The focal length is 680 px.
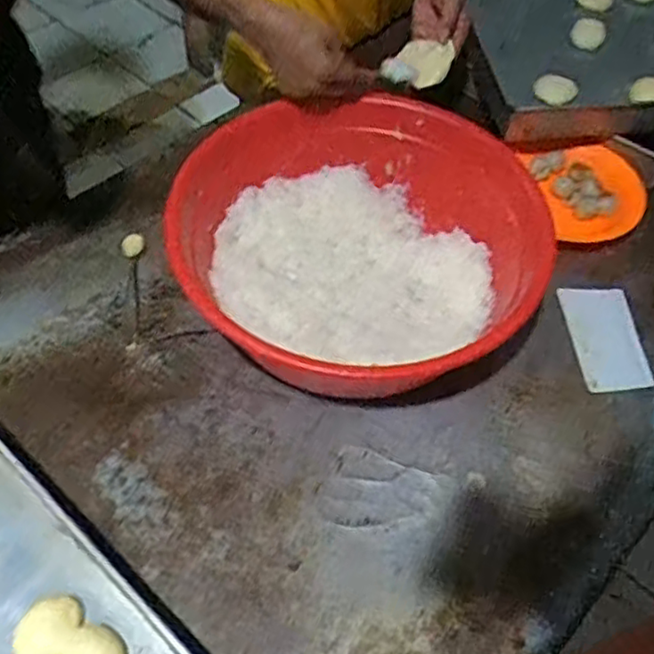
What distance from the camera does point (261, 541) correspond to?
0.690 m

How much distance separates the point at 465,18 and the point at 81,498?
727 mm

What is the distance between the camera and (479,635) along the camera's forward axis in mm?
649

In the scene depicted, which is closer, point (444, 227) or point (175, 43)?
point (444, 227)

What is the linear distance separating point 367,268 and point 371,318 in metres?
0.078

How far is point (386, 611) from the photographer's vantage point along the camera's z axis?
0.658 metres

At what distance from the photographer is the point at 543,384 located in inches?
31.62

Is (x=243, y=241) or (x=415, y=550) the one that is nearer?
(x=415, y=550)

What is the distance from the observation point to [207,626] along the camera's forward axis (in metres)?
0.643

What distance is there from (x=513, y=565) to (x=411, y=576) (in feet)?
0.363

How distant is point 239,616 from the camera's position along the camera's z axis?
2.127ft

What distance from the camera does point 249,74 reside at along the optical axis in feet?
3.618

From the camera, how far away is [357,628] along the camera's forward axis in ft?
2.127

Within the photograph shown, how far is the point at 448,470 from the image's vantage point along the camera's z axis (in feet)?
2.452

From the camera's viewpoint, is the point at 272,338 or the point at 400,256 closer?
the point at 272,338

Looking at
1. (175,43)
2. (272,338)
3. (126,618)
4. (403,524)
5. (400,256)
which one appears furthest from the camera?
(175,43)

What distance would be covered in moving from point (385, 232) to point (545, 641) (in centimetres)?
52.3

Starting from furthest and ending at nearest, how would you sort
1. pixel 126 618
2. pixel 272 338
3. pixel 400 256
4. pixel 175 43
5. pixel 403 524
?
1. pixel 175 43
2. pixel 400 256
3. pixel 272 338
4. pixel 403 524
5. pixel 126 618

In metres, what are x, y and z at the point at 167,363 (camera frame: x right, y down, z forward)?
(-0.190, 0.044, 0.815)

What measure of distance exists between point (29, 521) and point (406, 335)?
455mm

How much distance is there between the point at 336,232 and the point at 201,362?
25.4 centimetres

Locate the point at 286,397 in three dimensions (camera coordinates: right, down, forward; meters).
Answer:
(-0.047, 0.082, 0.788)

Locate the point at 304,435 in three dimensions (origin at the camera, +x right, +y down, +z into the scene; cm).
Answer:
(-2.5, 12.0, 76.1)
